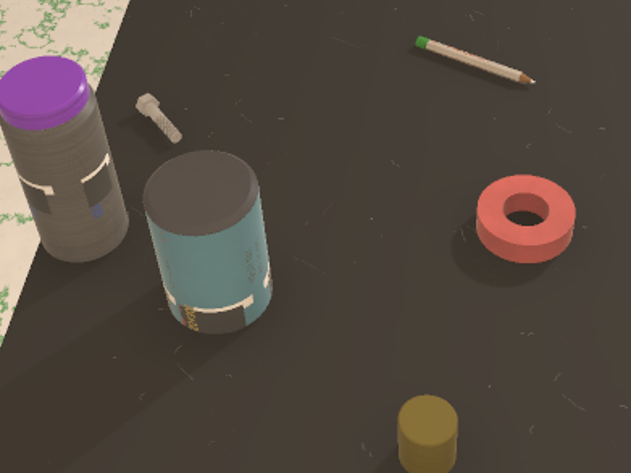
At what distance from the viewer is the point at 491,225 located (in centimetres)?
80.0

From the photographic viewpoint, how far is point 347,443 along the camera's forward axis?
714 mm

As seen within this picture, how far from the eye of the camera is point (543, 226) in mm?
796

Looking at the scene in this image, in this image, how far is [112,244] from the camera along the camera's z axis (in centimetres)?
81.9

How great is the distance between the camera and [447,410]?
68.0cm

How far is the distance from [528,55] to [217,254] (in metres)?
0.37

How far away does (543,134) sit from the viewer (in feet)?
2.90

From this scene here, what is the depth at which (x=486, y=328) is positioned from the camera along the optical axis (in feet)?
2.51

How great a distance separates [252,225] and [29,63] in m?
0.19

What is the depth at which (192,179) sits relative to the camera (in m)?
0.72

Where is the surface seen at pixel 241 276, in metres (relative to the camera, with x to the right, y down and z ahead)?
(-0.048, 0.026, 0.735)

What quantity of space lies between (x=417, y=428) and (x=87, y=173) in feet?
0.91

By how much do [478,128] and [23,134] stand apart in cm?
35.8

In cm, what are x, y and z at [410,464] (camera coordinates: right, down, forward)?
(5.6, 13.5, 68.9)

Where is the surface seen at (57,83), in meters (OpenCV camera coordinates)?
(-0.169, -0.100, 0.730)

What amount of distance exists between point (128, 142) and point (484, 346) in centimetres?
33.4

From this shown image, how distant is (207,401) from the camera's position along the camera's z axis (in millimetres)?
740
